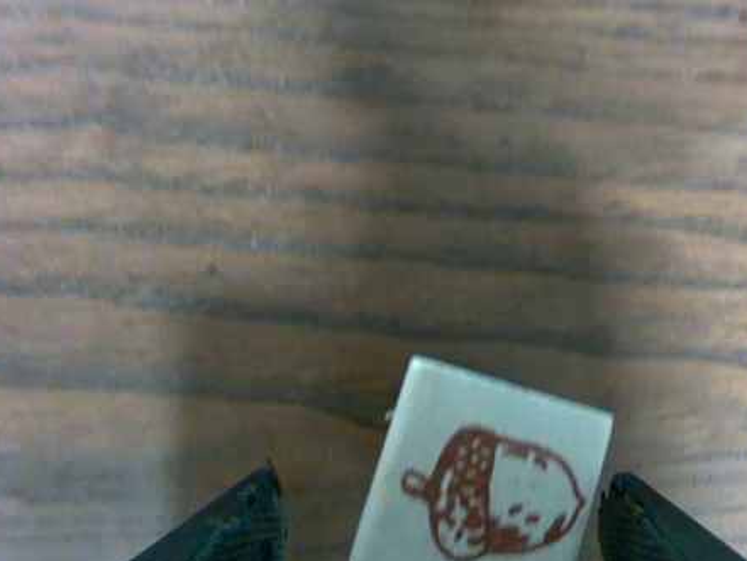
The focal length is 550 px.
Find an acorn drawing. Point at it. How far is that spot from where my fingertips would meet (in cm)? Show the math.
Where the fingertips would meet: pixel (438, 501), depth: about 9.5 cm
Acorn drawing: pixel (498, 492), depth: about 7.7 cm
Forward = object depth - fingertip depth = 7.7 - 9.5 = -1.8 cm
Right of the fingertips: about 0.9 cm
Down from the fingertips: about -0.8 cm
Straight-line distance = sqrt(forward^2 + right^2 + down^2) = sqrt((-1.8)^2 + 0.9^2 + (-0.8)^2) = 2.2 cm
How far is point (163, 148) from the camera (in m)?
0.11
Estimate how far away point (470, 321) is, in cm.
10.9
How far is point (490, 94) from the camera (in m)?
0.12
